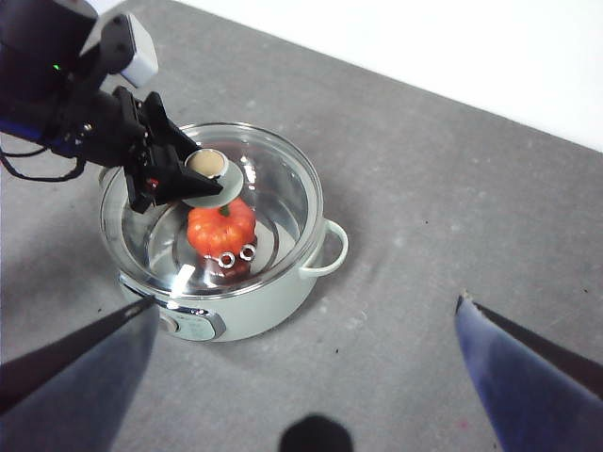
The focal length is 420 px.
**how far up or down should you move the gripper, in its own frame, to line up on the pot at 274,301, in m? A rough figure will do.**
Move the gripper 0.17 metres down.

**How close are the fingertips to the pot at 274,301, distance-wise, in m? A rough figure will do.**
0.32 metres, roughly.

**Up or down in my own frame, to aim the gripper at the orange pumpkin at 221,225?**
It's down in the gripper's frame.

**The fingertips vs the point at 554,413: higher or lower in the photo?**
In the photo, the fingertips appear higher than the point at 554,413.

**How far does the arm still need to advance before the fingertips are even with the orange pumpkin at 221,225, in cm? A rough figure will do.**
About 34 centimetres.

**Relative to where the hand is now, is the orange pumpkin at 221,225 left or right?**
Left, judging by the image.

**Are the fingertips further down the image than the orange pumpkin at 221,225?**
Yes.

